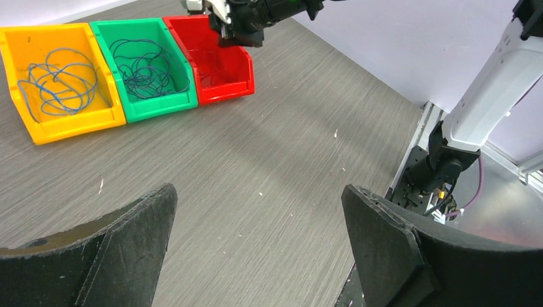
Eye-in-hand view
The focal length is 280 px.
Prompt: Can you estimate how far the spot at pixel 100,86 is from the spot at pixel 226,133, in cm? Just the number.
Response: 22.6

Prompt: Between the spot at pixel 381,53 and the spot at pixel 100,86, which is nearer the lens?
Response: spot at pixel 100,86

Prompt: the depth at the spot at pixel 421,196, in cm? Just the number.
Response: 56.9

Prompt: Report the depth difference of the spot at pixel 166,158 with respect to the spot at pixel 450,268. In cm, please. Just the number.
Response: 39.5

